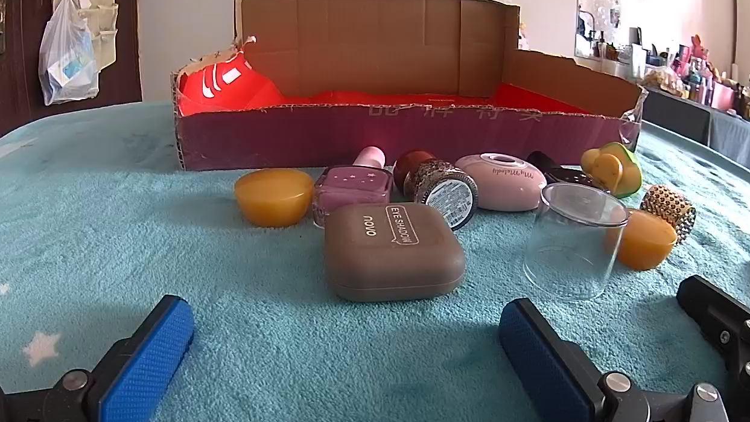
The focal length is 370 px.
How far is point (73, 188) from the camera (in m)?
0.203
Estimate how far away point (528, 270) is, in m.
0.135
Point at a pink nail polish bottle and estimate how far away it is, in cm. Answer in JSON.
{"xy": [362, 182], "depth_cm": 17.1}
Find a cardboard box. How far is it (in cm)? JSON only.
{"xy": [393, 70], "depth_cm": 45.9}
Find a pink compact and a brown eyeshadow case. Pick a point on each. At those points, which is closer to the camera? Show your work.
Pink compact: pixel (510, 184), depth ≈ 17.0 cm
Brown eyeshadow case: pixel (382, 252), depth ≈ 11.9 cm
Depths: 11.9 < 17.0
Answer: brown eyeshadow case
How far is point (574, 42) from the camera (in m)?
1.220
